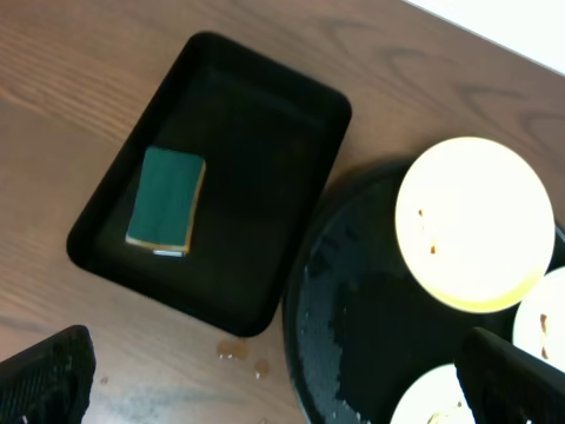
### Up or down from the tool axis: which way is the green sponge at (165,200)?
In gripper coordinates, the vertical direction toward the green sponge at (165,200) is down.

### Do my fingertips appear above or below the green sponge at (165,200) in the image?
The fingertips appear below the green sponge at (165,200) in the image.

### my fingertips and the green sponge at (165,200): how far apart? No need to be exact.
The fingertips are 27 centimeters from the green sponge at (165,200).

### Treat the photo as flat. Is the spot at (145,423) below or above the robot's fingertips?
In the photo, the spot at (145,423) is below the robot's fingertips.

